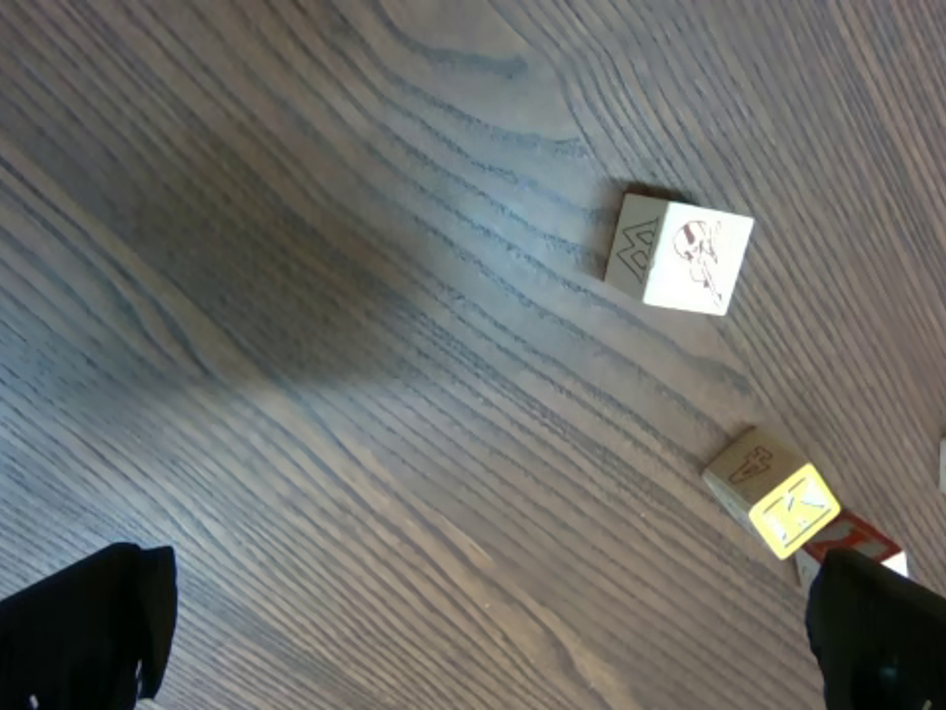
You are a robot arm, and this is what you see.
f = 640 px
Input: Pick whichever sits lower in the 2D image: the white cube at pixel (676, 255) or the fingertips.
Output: The fingertips
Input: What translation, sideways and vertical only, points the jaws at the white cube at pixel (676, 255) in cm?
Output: Right: 6.2 cm and up: 1.6 cm
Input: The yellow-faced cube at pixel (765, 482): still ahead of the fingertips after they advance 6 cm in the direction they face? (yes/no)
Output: Yes
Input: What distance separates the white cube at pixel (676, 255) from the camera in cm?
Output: ~18.7 cm
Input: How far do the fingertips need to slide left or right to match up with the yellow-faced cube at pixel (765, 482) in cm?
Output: Right: 10.8 cm
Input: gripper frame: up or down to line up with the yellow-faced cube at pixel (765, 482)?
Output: Down
